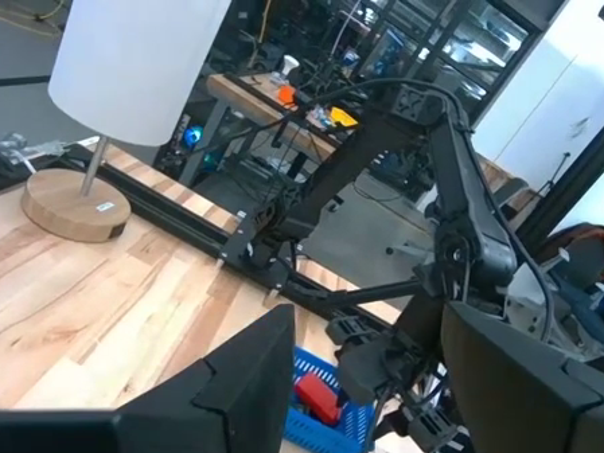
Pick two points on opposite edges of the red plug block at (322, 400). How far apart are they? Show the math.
True size ≈ 7.3 cm
Opposite edges: (300, 378), (340, 418)
Size in pixels = sqrt((340 - 300)^2 + (418 - 378)^2) = 57 px
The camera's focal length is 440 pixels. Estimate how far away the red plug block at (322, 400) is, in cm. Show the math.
Depth = focal length * true size / size in pixels = 440 * 7.3 / 57 = 56.4 cm
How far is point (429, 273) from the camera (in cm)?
44.8
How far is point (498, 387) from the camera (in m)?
0.078
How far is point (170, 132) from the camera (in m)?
0.609
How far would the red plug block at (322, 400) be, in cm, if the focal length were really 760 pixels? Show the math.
Depth = focal length * true size / size in pixels = 760 * 7.3 / 57 = 97.3 cm
